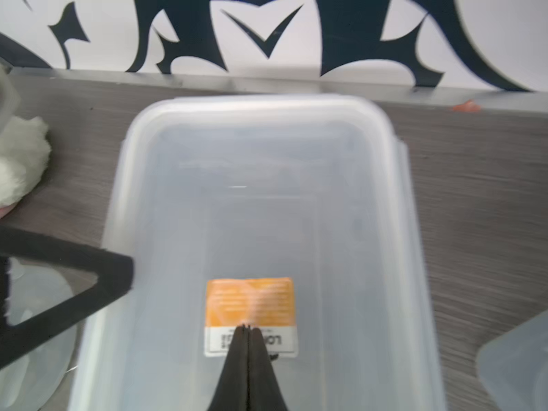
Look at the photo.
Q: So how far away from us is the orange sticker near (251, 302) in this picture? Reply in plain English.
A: It's about 97 mm away.
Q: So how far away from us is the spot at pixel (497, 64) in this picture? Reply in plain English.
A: It's about 222 mm away.
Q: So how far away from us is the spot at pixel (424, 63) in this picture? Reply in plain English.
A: It's about 238 mm away.
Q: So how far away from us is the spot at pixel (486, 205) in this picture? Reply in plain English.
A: It's about 204 mm away.
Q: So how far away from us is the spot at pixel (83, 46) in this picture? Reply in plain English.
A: It's about 329 mm away.
